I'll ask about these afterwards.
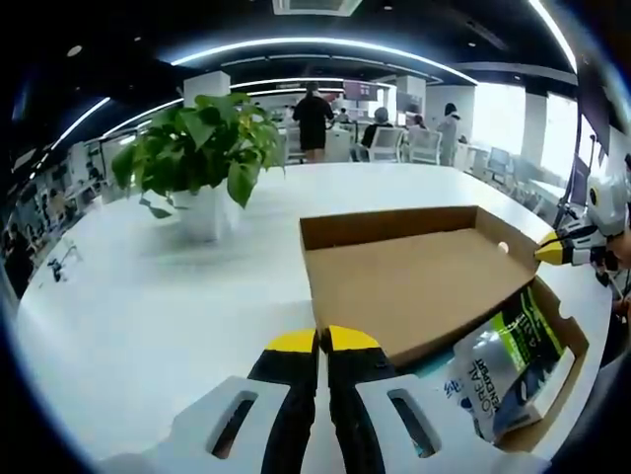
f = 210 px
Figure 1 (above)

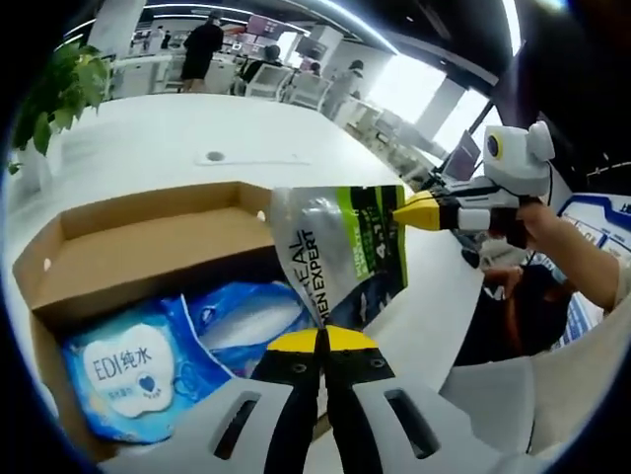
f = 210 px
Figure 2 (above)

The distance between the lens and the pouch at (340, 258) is 14.6 centimetres.
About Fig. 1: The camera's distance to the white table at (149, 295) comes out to 26.0 centimetres.
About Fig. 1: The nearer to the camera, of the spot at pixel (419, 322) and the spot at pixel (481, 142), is the spot at pixel (419, 322).
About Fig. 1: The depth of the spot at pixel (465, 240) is 24.6 centimetres.
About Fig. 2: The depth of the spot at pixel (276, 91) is 219.2 centimetres.
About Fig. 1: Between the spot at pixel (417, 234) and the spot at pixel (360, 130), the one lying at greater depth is the spot at pixel (360, 130).
